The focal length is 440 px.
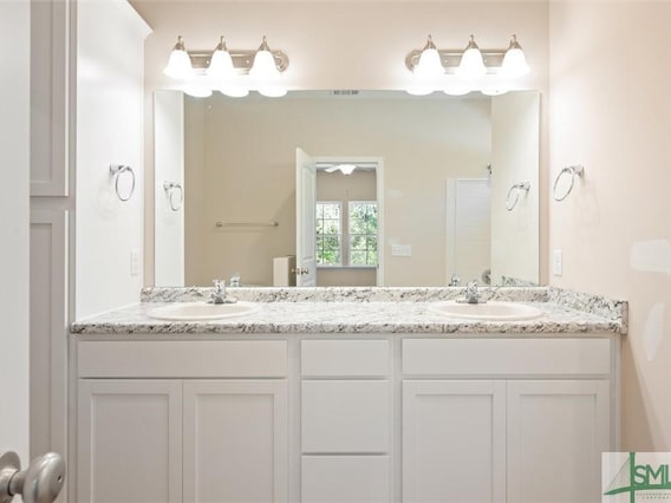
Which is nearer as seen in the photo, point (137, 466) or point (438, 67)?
point (137, 466)

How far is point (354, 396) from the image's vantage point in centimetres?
164

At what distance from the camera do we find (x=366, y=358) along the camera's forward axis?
1645mm

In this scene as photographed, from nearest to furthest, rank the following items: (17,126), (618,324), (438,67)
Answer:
(17,126)
(618,324)
(438,67)

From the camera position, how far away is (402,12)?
2.24 metres

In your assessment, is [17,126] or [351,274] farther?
[351,274]

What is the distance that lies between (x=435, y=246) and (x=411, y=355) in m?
0.81

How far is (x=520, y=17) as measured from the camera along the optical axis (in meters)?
2.22

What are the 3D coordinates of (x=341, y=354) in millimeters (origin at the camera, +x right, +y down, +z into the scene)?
(25, 388, 1649)

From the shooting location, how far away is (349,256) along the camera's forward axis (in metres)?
2.30

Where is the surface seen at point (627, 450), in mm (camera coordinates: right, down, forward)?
(1075, 732, 1593)

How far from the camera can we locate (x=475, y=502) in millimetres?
1624

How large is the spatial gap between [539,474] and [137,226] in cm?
206

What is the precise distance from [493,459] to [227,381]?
1.03 metres

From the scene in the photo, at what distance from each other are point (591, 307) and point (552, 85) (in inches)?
45.1

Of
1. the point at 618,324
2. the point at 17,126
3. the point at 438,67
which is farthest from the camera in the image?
the point at 438,67

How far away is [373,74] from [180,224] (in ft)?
4.16

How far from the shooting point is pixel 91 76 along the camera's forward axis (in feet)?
5.85

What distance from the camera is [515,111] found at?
2.25 meters

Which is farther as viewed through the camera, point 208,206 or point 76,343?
point 208,206

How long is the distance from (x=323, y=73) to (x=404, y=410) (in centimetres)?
166

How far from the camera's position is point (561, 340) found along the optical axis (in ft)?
5.37

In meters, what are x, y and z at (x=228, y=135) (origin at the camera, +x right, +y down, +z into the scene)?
(-0.56, -0.61, 2.33)
